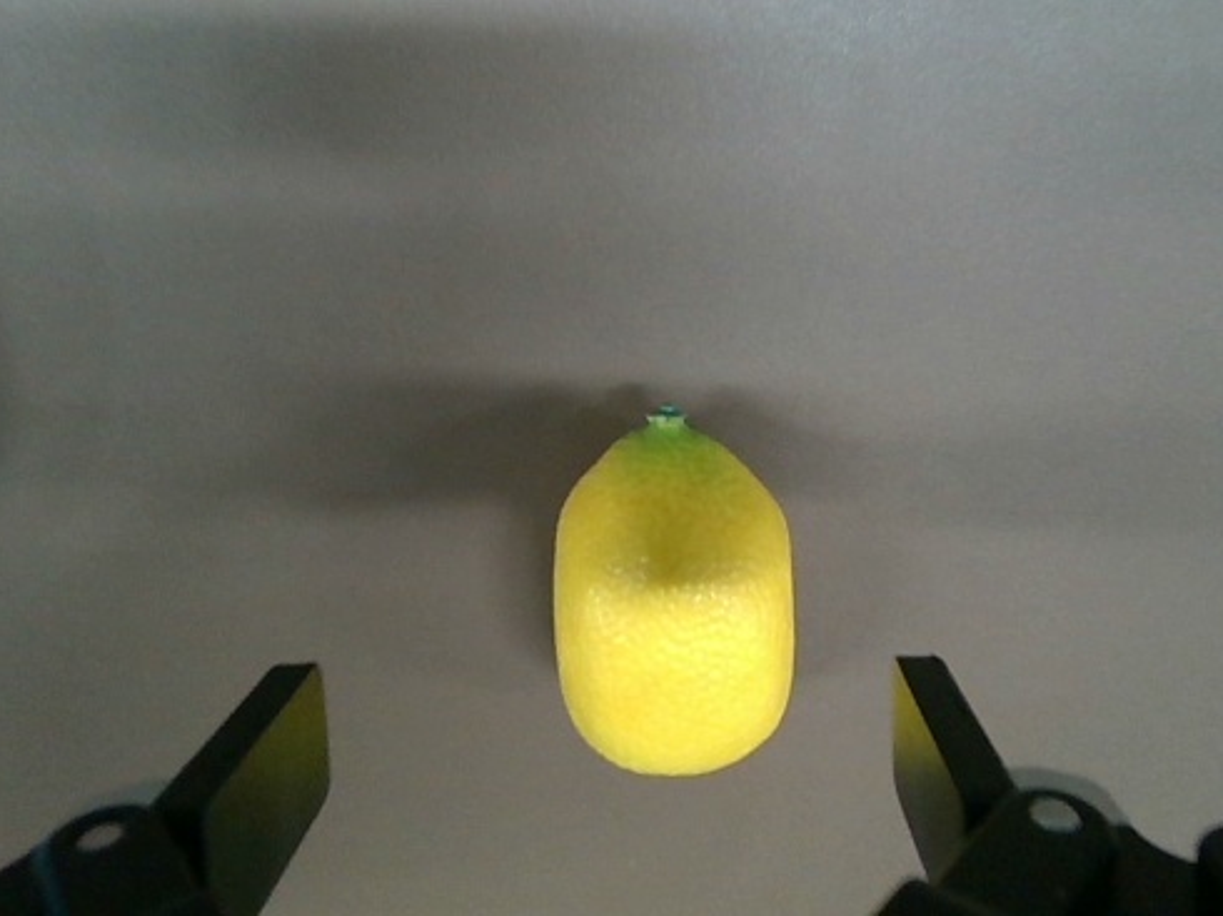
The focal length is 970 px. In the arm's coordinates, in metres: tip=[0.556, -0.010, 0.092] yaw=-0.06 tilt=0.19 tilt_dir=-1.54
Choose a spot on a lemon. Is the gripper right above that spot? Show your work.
Lemon: at (672, 565)
Where the gripper would land: (620, 489)
Gap right in the image ≈ 0.012 m
Gap up in the image ≈ -0.011 m
Image right, in the arm's axes = (cos(yaw), sin(yaw)) = (cos(-0.06), sin(-0.06)) = (0.998, -0.060)
Image up, in the arm's axes = (-sin(yaw), cos(yaw)) = (0.060, 0.998)
Move = gap right · image right + gap up · image up = 0.012 · (0.998, -0.060) + (-0.011) · (0.060, 0.998) = (0.011, -0.012) m
Goal = tip + move = (0.556, -0.010) + (0.011, -0.012) = (0.567, -0.022) m
Distance to move = √(0.011² + (-0.012)²) = 0.016 m
Lined up (within 0.02 m)? 0.016 < 0.02, so yes
